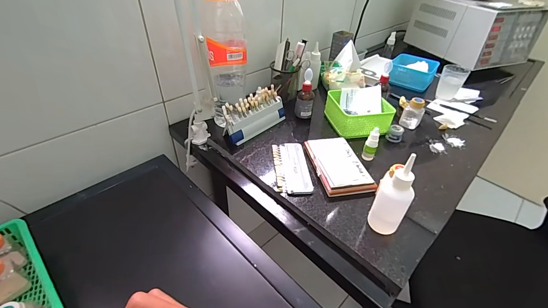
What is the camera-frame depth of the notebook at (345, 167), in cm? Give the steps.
Edge pixels: (304, 142), (375, 190)
Physical span parallel to the image plane ≈ 17.4 cm
Span in the image = √((375 - 304)² + (190 - 142)²) = 86 px
Focal length ≈ 270 px
Depth = focal length × physical span / span in the image = 270 × 17.4 / 86 = 54.6 cm
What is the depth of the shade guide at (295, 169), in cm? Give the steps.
Edge pixels: (292, 143), (292, 194)
Physical span parallel to the image plane ≈ 10.5 cm
Span in the image = 194 - 143 = 51 px
Depth = focal length × physical span / span in the image = 270 × 10.5 / 51 = 55.6 cm
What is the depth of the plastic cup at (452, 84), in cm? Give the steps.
Edge pixels: (457, 65), (443, 100)
Physical span parallel to the image plane ≈ 11.4 cm
Span in the image = √((457 - 443)² + (100 - 65)²) = 38 px
Depth = focal length × physical span / span in the image = 270 × 11.4 / 38 = 81.0 cm
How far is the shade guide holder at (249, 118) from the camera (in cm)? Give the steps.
Edge pixels: (223, 133), (283, 104)
Physical span parallel to the image plane ≈ 15.5 cm
Span in the image = √((283 - 223)² + (133 - 104)²) = 67 px
Depth = focal length × physical span / span in the image = 270 × 15.5 / 67 = 62.5 cm
